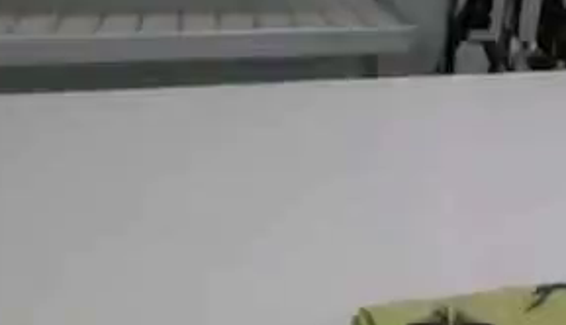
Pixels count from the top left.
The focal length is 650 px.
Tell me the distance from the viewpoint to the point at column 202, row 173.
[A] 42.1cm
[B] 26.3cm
[A] 42.1cm

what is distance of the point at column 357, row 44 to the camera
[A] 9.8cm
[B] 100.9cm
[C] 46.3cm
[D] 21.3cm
[B] 100.9cm

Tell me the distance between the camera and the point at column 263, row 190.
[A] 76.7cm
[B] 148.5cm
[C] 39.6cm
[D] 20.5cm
[C] 39.6cm

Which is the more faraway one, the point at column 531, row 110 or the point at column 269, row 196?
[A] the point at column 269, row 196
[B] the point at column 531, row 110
[B] the point at column 531, row 110

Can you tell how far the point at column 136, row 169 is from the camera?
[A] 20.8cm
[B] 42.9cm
[B] 42.9cm

